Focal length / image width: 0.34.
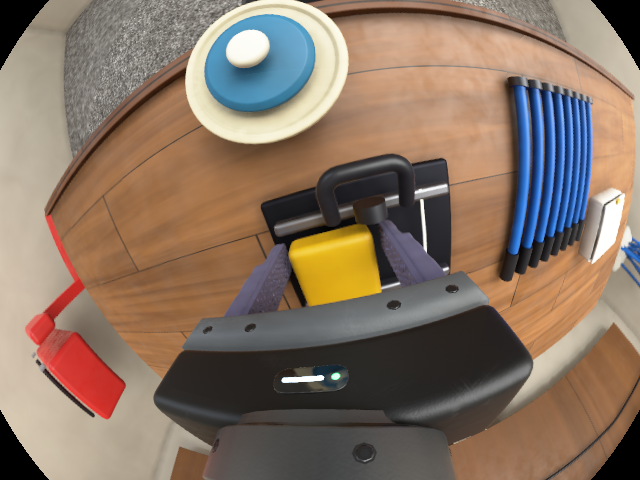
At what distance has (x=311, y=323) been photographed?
67 millimetres

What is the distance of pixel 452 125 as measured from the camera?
0.161 meters

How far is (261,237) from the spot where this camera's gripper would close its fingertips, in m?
0.075

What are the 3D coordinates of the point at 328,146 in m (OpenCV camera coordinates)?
(0.007, -0.080, 0.175)

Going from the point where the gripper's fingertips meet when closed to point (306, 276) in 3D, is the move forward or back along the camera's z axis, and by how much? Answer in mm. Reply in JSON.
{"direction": "back", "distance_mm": 19}

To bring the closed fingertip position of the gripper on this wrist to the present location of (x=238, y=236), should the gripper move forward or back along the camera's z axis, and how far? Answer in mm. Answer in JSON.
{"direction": "forward", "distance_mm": 26}

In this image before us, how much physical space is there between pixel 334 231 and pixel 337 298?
0.182ft

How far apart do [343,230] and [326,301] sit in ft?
0.200

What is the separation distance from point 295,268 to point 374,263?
0.061 m

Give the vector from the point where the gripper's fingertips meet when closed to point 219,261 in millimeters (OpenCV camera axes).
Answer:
(-123, 19, 39)

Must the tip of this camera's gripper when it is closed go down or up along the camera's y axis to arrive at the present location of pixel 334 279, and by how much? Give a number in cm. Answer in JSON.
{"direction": "down", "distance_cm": 2.6}

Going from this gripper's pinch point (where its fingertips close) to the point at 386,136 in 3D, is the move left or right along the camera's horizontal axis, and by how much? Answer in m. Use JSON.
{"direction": "right", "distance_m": 0.047}

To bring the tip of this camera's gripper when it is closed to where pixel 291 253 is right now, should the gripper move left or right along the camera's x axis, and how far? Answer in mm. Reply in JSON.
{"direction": "left", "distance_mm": 33}

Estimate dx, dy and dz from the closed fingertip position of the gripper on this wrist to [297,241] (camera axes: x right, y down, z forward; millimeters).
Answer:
(-29, -3, -12)

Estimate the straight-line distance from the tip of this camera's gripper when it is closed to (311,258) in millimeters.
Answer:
32

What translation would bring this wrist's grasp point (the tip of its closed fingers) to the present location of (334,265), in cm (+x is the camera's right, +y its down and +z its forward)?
(-0.1, 1.4, -2.3)

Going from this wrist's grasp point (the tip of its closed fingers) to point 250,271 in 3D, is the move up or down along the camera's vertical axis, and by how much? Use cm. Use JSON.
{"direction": "down", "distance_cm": 3.0}

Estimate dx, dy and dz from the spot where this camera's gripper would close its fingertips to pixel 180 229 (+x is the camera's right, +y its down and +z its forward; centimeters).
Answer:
(-16.6, -1.6, 2.2)

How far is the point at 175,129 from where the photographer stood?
0.162 meters

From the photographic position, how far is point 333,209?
0.466 feet
